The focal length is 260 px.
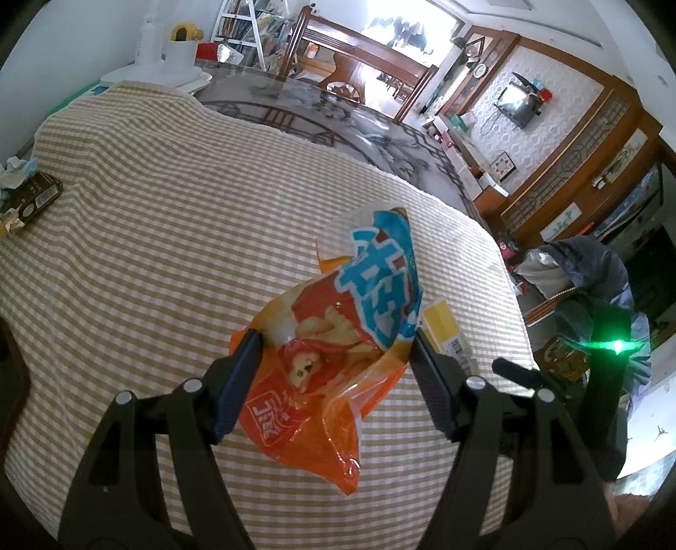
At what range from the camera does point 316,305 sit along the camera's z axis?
0.10 meters

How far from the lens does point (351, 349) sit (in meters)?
0.09

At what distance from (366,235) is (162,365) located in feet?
0.52

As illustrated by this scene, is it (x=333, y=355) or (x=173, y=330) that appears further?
(x=173, y=330)

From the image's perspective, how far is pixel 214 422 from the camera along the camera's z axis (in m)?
0.06

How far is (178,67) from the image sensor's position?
0.28 meters

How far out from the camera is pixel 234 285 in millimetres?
198

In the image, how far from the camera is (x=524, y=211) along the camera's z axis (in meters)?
2.04

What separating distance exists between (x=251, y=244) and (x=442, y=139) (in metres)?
3.61

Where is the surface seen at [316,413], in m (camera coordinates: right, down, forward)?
(-0.008, 0.061, 0.095)

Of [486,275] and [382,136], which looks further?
[382,136]

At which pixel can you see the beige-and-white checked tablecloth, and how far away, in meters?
(169,237), 0.192 meters

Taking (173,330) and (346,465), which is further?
(173,330)

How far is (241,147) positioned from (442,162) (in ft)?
1.66

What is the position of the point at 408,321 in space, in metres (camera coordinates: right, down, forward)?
(0.027, 0.021, 0.094)

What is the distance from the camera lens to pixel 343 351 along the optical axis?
3.74 inches

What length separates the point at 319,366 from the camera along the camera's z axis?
0.10 metres

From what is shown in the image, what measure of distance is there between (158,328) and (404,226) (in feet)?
0.57
